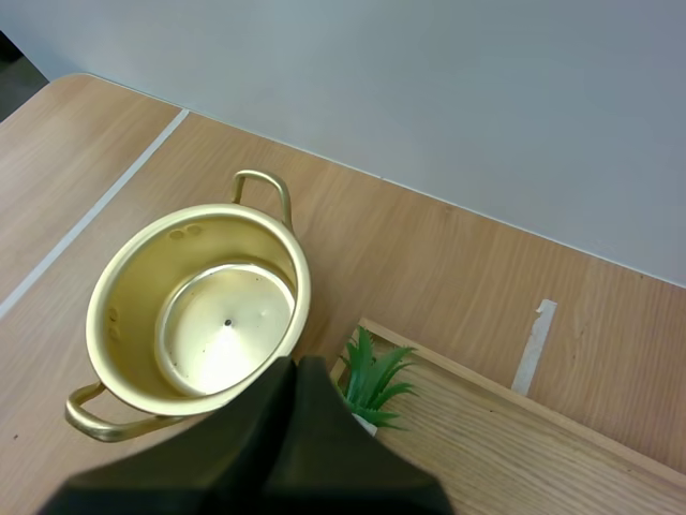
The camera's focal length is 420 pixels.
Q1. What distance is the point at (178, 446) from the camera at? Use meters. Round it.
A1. Around 0.06 m

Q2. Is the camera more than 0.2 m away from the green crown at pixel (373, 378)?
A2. Yep

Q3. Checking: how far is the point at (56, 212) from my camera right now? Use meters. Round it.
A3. Around 0.45 m

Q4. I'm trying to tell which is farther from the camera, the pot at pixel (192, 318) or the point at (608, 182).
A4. The pot at pixel (192, 318)

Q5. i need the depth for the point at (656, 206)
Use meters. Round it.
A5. Around 0.29 m

